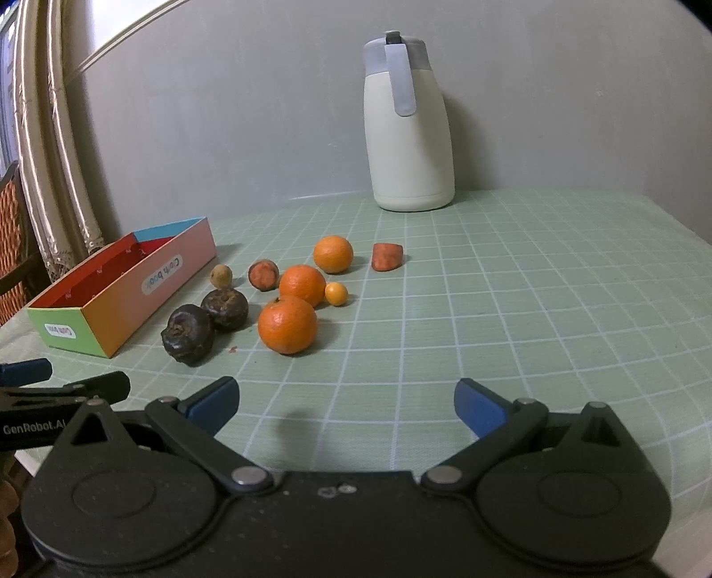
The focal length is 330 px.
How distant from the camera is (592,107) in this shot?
0.40m

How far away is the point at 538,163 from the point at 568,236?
25.1 cm

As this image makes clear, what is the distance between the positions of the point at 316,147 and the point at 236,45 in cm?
28.3

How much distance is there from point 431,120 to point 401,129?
4.6 cm

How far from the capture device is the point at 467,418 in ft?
0.38

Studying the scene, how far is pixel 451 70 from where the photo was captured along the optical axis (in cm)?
44.3

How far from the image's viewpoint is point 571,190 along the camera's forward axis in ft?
1.60

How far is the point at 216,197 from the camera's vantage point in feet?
2.15

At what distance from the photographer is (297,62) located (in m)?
0.48

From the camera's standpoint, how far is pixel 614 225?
1.126 feet

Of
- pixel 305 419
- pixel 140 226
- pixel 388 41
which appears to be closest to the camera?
pixel 305 419

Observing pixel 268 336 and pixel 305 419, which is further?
pixel 268 336

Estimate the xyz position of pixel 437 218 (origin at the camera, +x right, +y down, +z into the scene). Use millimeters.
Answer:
(121, -113, 428)

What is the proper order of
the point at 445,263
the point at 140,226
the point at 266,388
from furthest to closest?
the point at 140,226
the point at 445,263
the point at 266,388

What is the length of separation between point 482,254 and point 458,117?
323mm

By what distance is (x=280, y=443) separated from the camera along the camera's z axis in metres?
0.16

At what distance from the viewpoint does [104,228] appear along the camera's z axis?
2.431ft

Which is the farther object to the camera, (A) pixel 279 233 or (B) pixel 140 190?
(B) pixel 140 190

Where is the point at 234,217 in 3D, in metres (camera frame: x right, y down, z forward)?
(-0.226, -0.168, 0.614)

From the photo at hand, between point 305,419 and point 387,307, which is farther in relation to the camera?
point 387,307

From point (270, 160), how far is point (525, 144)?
18.92 inches

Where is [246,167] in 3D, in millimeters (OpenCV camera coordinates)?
(-206, -273, 609)
